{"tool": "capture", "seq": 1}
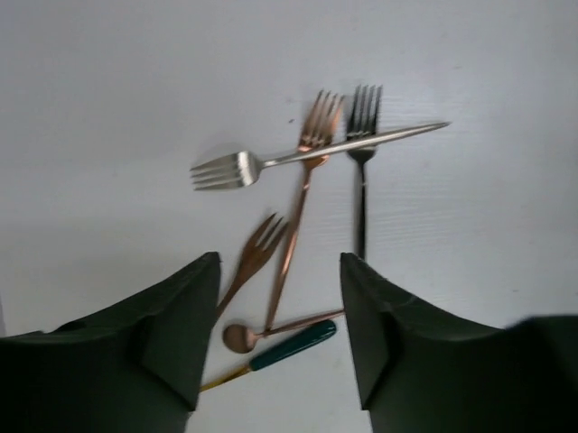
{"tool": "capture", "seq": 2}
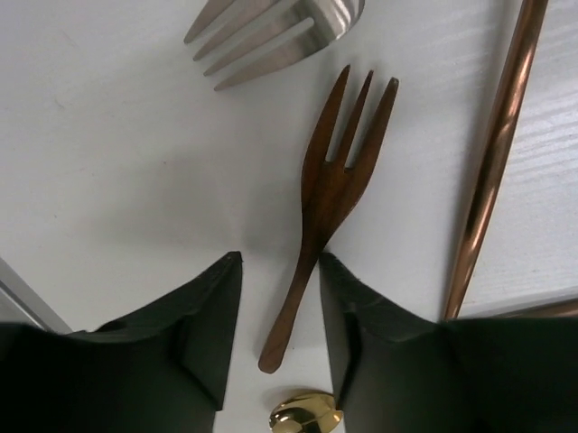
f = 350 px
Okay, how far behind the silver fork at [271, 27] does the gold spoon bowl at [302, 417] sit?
106 millimeters.
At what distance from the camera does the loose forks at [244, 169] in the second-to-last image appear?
291 millimeters.
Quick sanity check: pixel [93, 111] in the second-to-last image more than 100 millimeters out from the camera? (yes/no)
Yes.
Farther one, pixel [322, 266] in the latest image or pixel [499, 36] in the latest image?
Pixel [322, 266] in the latest image.
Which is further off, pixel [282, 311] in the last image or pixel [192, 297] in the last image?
Pixel [282, 311] in the last image.
